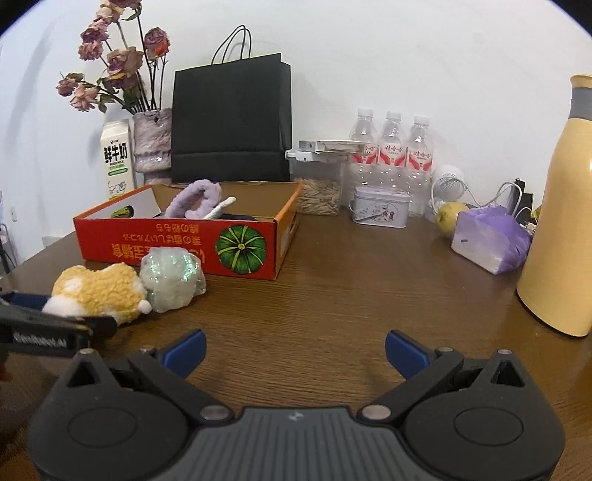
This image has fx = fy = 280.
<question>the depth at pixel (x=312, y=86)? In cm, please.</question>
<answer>approximately 51.4 centimetres</answer>
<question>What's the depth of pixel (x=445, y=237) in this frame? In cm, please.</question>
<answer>approximately 45.4 centimetres</answer>
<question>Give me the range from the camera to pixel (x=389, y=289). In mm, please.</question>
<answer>approximately 298 millimetres</answer>
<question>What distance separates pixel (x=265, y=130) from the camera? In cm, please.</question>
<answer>approximately 46.9 centimetres</answer>
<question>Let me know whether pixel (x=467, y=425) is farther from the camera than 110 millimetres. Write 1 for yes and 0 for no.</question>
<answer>0</answer>
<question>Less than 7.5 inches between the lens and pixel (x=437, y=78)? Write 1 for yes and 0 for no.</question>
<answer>0</answer>
